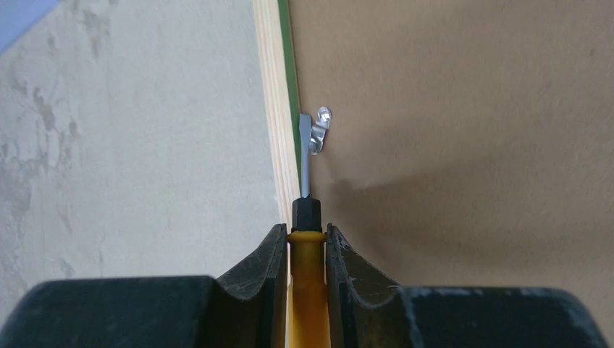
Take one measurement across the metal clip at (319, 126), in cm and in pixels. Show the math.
True span ≈ 2.5 cm
Opposite edges: (311, 153), (326, 107)
Span in pixels = √((326 - 311)² + (153 - 107)²) = 48 px
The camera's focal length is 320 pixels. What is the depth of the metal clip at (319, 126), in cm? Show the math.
Distance = focal length · true span / span in pixels = 320 · 2.5 / 48 = 16.7 cm
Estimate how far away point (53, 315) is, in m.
0.03
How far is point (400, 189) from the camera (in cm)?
15.0
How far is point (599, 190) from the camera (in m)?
0.12
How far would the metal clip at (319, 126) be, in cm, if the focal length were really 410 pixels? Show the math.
Distance = focal length · true span / span in pixels = 410 · 2.5 / 48 = 21.4 cm
